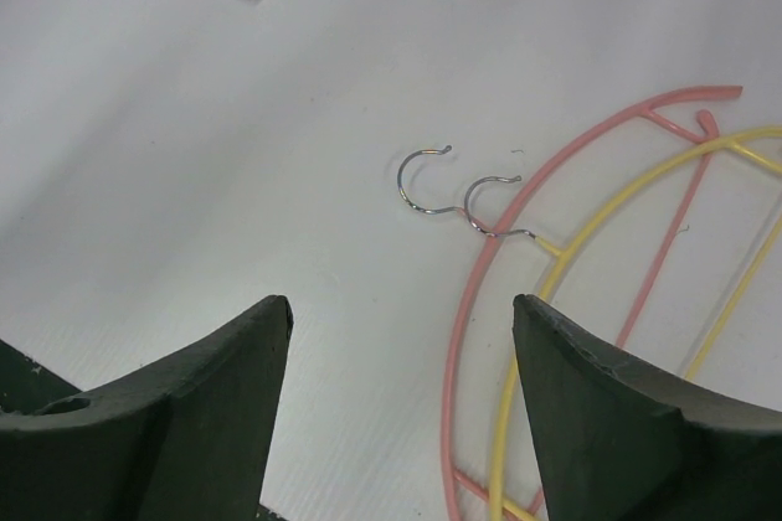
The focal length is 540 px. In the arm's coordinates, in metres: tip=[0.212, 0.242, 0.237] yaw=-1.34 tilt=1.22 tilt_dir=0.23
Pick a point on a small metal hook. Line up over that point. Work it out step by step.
Small metal hook: at (452, 209)
Spot straight below the gripper: (402, 379)
Error right in the image ~ 0.037 m
Error up in the image ~ 0.121 m
Image right, in the arm's axes = (cos(yaw), sin(yaw)) = (cos(-1.34), sin(-1.34)) = (0.229, -0.973)
Image up, in the arm's axes = (-sin(yaw), cos(yaw)) = (0.973, 0.229)
Move = error right * image right + error up * image up = 0.037 * (0.229, -0.973) + 0.121 * (0.973, 0.229) = (0.126, -0.008) m
Goal = tip + move = (0.212, 0.242) + (0.126, -0.008) = (0.338, 0.234) m
Length of the move = sqrt(0.126**2 + (-0.008)**2) = 0.126 m
Lined up to begin with (within 0.02 m)? 0.126 >= 0.02, so no
